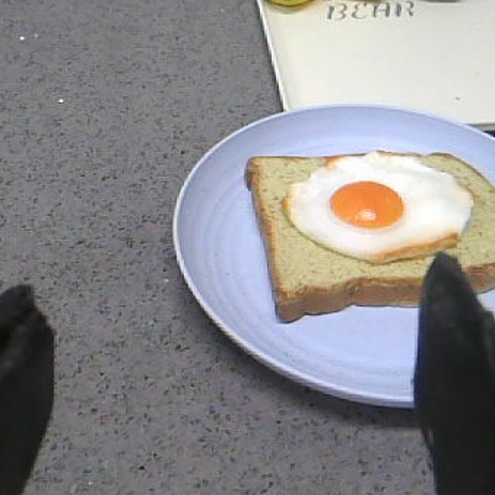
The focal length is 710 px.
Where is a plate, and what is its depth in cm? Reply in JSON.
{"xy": [357, 352], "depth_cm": 35.4}
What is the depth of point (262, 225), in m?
0.400
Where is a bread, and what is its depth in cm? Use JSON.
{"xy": [314, 281], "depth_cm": 36.3}
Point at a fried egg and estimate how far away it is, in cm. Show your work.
Location: (380, 208)
Opposite edges: (285, 207), (472, 207)
Size in the image = 472 − 285 = 187 px
Physical size ≈ 10.1 cm
Depth = focal length × physical size / size in the image = 710 × 10.1 / 187 = 38.3 cm
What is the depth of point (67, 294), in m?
0.385
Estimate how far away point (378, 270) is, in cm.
36.9
